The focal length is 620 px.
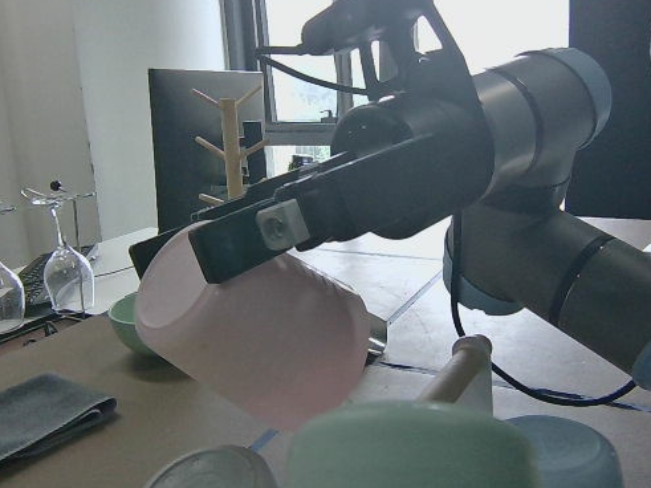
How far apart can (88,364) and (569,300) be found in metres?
0.580

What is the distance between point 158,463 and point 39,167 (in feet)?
7.862

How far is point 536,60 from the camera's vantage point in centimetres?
35.8

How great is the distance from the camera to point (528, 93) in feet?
1.103

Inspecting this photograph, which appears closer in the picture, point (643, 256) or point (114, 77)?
point (643, 256)

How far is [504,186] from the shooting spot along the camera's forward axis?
1.109 ft

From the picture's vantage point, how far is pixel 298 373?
293 mm

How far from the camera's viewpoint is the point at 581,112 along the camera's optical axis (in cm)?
35.4

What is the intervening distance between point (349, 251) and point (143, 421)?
24.55 inches

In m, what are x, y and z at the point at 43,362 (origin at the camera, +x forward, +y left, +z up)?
(0.750, 0.332, -0.139)

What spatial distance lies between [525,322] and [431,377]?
0.637 ft

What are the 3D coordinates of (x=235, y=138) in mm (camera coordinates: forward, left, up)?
(896, 130, 153)

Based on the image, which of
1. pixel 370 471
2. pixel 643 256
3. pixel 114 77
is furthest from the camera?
pixel 114 77

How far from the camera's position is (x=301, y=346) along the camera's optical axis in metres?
0.290

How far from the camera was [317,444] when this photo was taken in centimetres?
13.1

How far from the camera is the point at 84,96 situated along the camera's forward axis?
2.463 metres

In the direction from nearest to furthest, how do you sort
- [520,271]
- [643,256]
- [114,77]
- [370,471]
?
1. [370,471]
2. [643,256]
3. [520,271]
4. [114,77]

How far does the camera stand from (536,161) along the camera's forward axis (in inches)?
13.55

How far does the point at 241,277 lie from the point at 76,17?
2.502 meters

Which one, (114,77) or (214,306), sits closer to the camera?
(214,306)

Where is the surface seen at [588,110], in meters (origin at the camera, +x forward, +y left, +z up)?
(0.357, -0.156, 0.079)

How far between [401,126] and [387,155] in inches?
1.09

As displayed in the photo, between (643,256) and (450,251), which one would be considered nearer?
(643,256)
